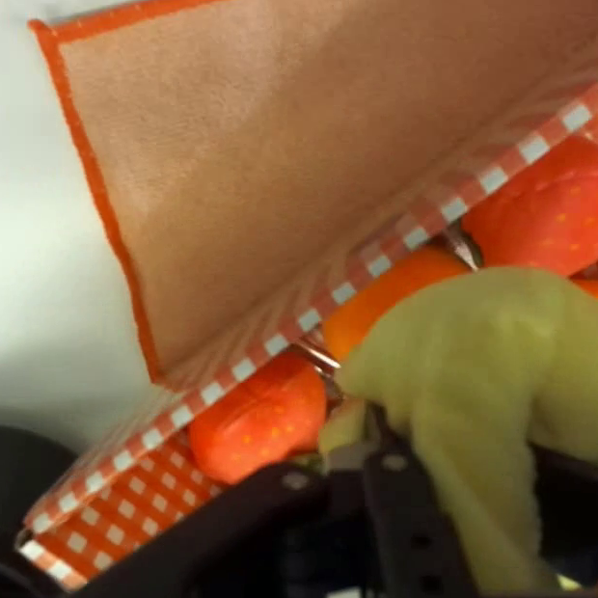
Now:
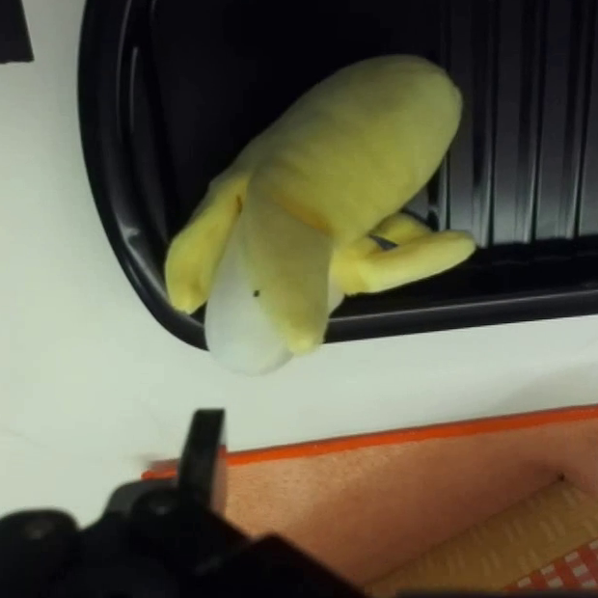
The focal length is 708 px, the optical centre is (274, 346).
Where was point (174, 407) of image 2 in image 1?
out of view
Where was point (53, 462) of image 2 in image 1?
out of view
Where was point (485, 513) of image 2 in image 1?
[528, 75]
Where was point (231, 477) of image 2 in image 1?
[158, 37]
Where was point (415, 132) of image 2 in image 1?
out of view
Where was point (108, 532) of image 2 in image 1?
on the gripper
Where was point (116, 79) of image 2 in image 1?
out of view
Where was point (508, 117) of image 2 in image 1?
out of view
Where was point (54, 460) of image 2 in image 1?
out of view
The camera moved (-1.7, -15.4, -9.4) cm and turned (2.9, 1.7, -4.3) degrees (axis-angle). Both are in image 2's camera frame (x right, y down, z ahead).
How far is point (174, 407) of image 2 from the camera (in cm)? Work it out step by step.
Match in image 1: out of view, so can't triangulate
Estimated depth ≈ 31.8 cm
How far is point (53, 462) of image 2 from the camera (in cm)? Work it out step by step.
Match in image 1: out of view, so can't triangulate
Estimated depth ≈ 32.7 cm
